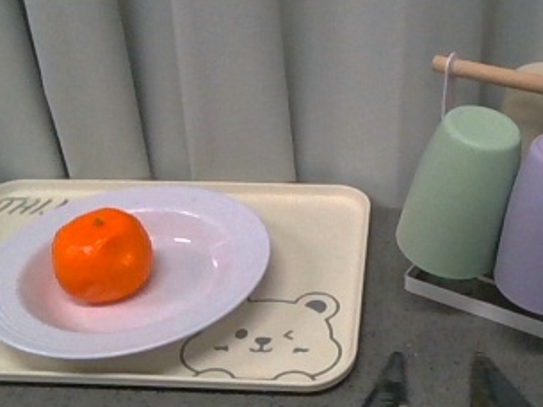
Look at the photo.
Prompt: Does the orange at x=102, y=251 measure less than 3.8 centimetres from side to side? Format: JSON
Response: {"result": false}

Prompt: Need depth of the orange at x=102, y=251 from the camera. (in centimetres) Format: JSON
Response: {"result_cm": 53.2}

